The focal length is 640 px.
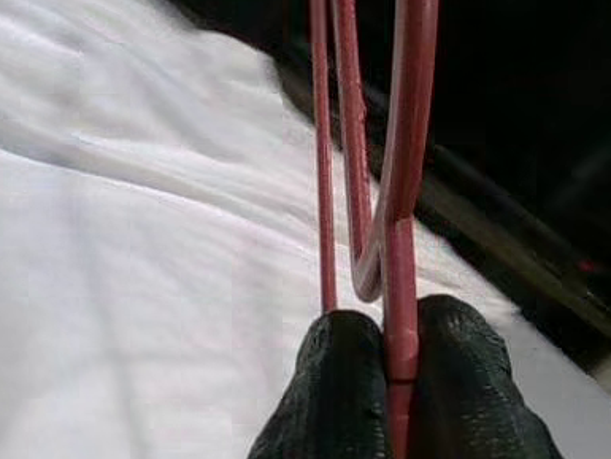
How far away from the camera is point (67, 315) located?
0.23 meters

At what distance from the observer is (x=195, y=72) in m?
0.54

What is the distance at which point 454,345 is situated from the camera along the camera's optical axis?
0.08 m

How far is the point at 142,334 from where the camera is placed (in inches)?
9.55

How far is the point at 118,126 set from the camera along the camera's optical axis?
0.37m

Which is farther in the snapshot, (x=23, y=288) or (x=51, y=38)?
(x=51, y=38)

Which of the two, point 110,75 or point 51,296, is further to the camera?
point 110,75

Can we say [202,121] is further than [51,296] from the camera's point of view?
Yes

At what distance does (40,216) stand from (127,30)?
0.23 m

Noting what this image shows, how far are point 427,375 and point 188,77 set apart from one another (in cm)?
46.8

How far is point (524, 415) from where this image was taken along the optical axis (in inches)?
2.67

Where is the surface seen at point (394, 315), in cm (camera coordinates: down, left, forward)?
(1.1, -1.2, 8.3)

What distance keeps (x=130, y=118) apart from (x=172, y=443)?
22.9cm

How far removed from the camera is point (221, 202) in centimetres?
38.4

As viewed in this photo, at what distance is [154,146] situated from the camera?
387 millimetres

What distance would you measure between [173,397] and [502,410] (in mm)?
177

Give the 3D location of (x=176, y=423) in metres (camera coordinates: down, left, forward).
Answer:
(0.066, 0.044, 0.216)

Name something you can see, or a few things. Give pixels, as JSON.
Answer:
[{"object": "hanger", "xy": [389, 178]}]
